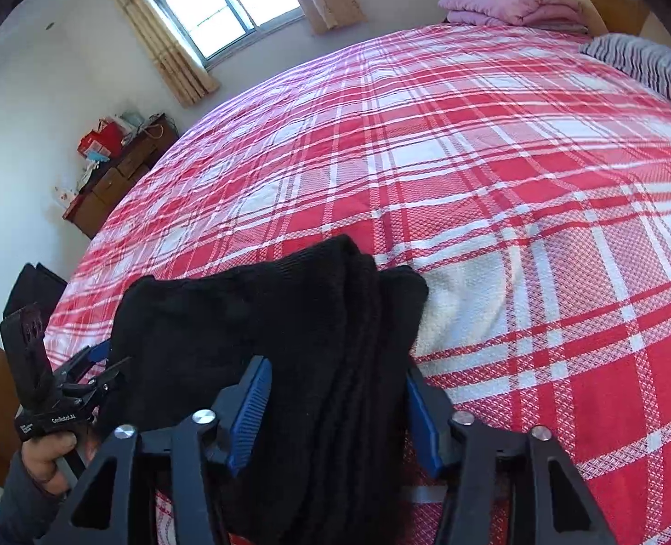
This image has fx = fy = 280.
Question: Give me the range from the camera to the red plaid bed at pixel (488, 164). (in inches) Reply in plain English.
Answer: The red plaid bed at pixel (488, 164) appears at a camera distance of 6.9 in.

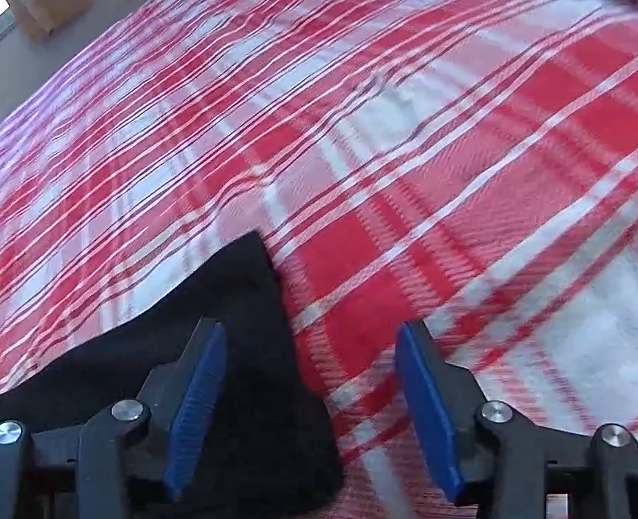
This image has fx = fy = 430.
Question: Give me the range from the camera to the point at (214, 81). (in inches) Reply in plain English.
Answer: The point at (214, 81) appears at a camera distance of 16.9 in.

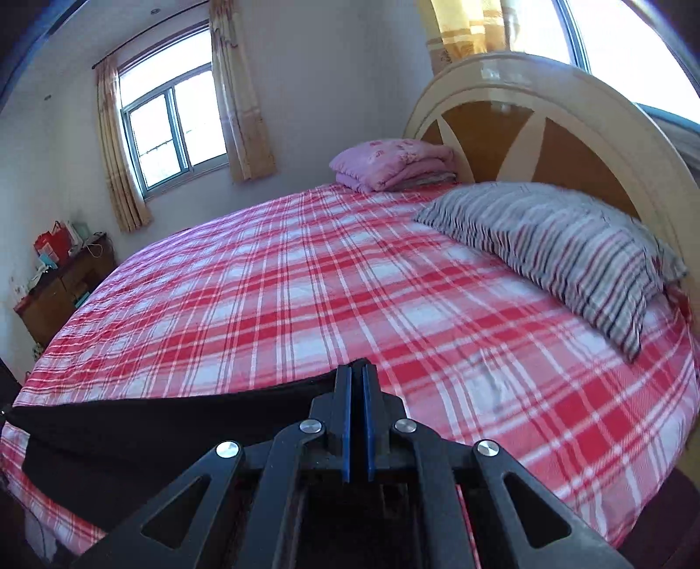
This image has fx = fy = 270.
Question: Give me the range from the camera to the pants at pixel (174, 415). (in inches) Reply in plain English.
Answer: The pants at pixel (174, 415) appears at a camera distance of 6.2 in.

